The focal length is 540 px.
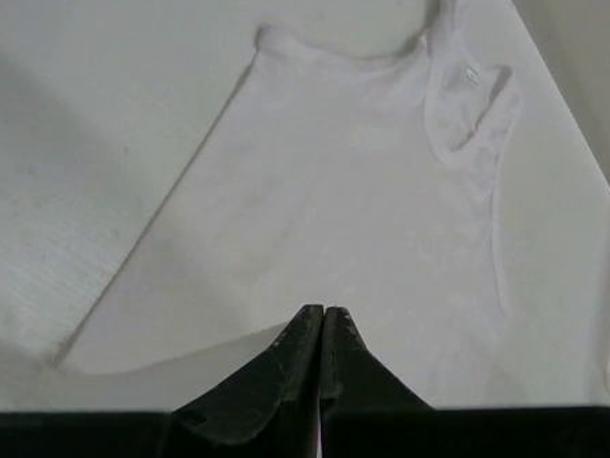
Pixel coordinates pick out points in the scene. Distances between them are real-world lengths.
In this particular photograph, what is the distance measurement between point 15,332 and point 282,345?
6.95 inches

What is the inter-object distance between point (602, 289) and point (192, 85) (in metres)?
0.636

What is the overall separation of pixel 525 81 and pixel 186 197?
44.8cm

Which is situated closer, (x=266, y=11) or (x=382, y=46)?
(x=266, y=11)

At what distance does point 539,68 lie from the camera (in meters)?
0.615

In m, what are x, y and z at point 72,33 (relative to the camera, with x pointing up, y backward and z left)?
(0.092, -0.265, 0.110)

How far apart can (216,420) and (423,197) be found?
15.26 inches

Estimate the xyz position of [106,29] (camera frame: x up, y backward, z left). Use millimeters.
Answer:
(99, -277, 98)

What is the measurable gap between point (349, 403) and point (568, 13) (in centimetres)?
66.1

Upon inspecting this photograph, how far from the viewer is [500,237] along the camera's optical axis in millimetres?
523

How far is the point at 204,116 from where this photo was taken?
0.309 m

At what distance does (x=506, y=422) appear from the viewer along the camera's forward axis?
0.031 m

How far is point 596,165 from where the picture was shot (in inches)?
28.40

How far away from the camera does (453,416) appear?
1.24 inches

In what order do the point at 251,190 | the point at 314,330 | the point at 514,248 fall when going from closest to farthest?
the point at 314,330 → the point at 251,190 → the point at 514,248

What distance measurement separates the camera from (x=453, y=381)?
44.8cm

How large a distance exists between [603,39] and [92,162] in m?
0.599

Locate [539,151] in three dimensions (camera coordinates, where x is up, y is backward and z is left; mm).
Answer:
(88, -599, -267)

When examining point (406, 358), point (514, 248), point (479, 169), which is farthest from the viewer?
point (514, 248)

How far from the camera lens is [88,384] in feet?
0.827

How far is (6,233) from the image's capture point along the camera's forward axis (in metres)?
0.237

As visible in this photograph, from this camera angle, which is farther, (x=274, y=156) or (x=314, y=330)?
(x=274, y=156)

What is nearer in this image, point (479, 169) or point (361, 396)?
point (361, 396)
